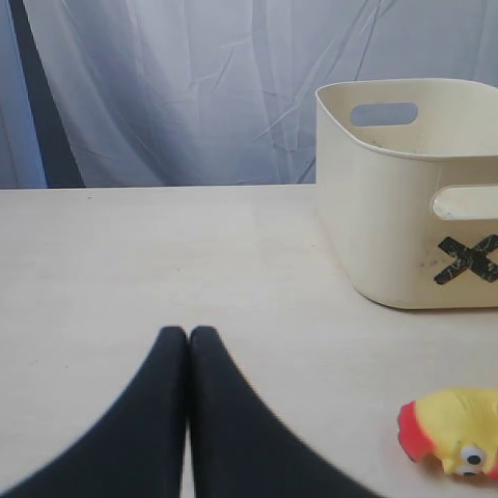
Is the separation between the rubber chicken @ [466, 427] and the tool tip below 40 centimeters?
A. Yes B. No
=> A
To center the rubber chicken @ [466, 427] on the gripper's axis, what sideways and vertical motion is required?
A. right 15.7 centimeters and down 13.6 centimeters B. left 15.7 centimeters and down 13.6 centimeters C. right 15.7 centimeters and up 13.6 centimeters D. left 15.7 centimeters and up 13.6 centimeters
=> A
